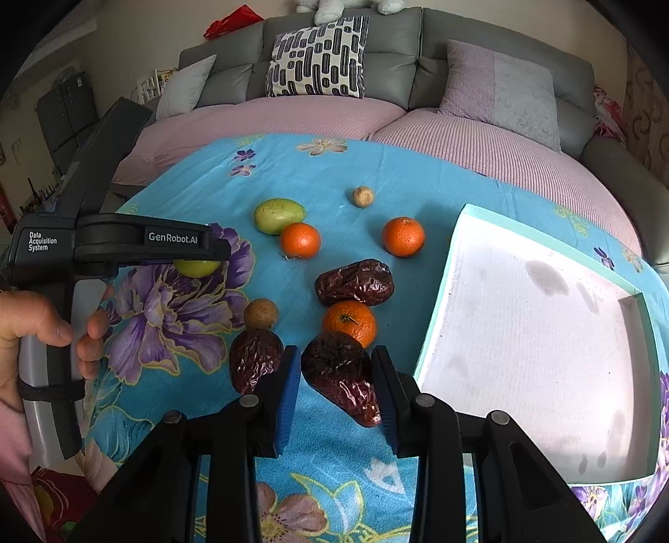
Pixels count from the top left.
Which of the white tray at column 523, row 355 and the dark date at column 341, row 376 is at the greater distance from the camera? the white tray
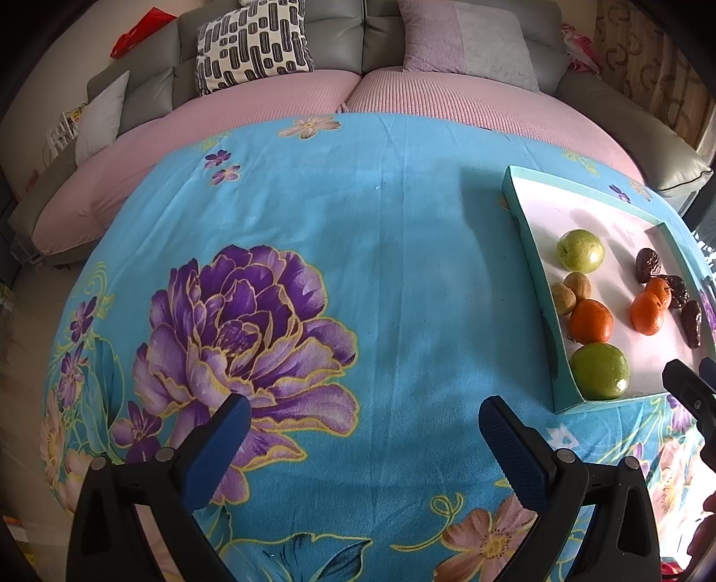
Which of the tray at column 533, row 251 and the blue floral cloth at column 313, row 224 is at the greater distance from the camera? the blue floral cloth
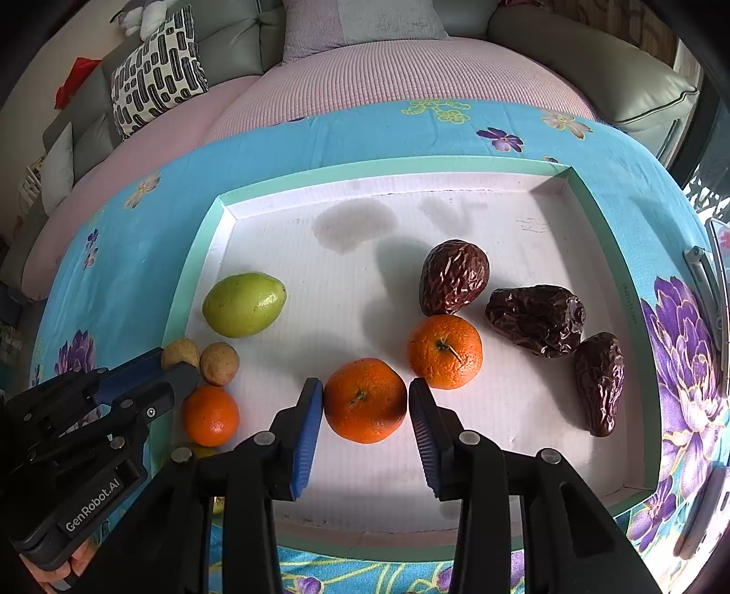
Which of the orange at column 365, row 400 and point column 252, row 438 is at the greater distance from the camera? the orange at column 365, row 400
